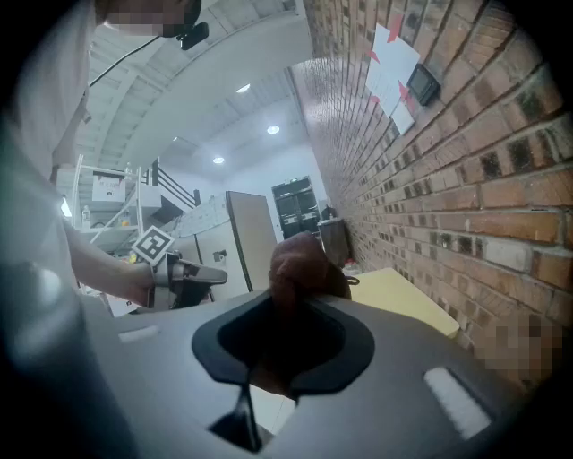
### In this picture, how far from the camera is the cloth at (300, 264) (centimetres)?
9.8 cm.

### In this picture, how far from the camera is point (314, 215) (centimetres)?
581.0 cm.

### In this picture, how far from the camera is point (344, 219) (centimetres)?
243.0 cm.

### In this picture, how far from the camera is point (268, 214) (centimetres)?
255.7 cm.

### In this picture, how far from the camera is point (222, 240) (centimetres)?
182.4 cm.

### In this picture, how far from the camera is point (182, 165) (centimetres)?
456.5 cm.

